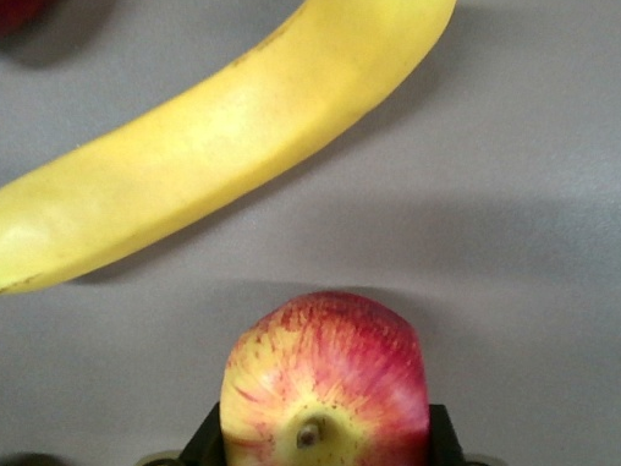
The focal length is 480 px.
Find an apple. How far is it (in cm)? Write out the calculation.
Position in the image: (324, 412)
Endpoints: (220, 413), (428, 413)
Size in the image = 428 - 220 = 208 px
Physical size ≈ 6.1 cm
Distance = focal length · physical size / size in the image = 480 · 6.1 / 208 = 14.1 cm
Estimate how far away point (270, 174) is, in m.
0.166
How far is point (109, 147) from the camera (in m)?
0.155
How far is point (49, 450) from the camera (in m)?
0.202
